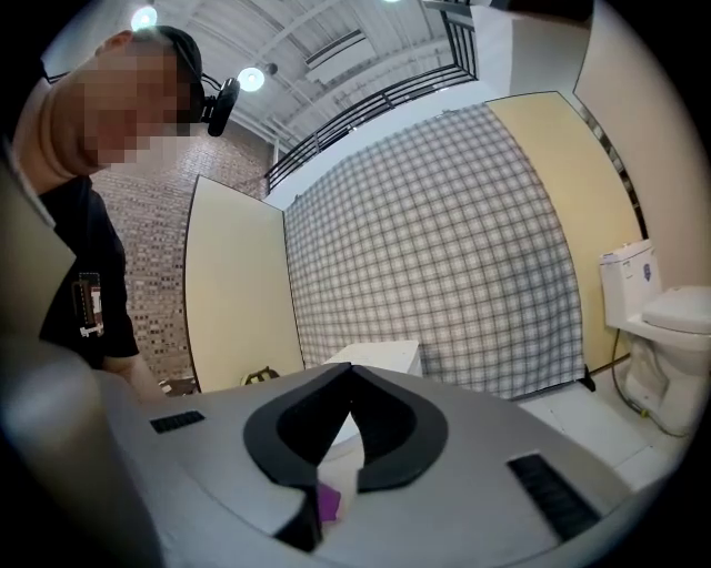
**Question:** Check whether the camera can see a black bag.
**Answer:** nope

